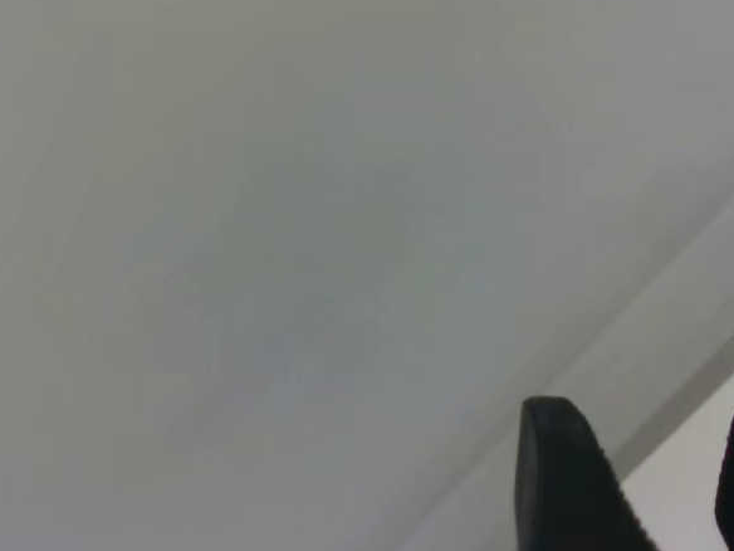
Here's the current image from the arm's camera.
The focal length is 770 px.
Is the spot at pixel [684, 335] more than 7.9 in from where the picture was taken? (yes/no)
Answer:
yes
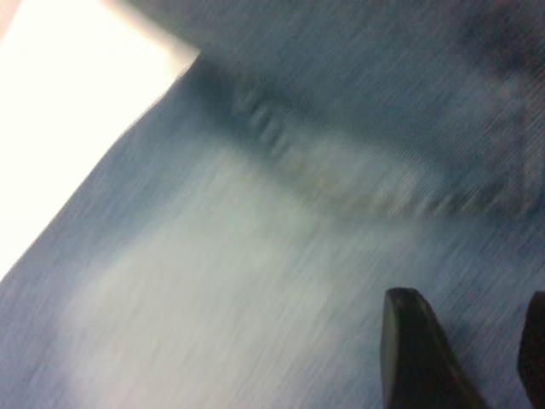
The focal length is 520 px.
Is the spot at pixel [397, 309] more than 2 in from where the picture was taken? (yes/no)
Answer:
yes
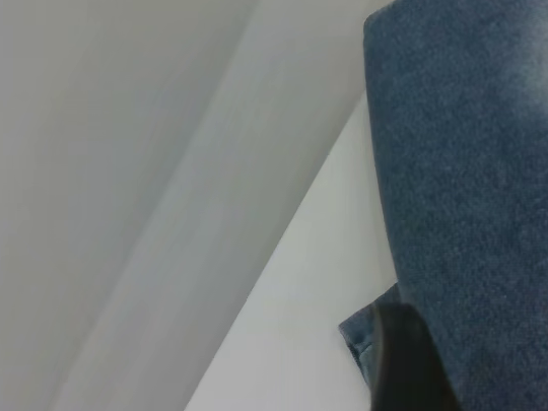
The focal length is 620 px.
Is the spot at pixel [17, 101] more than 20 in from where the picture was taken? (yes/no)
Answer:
no
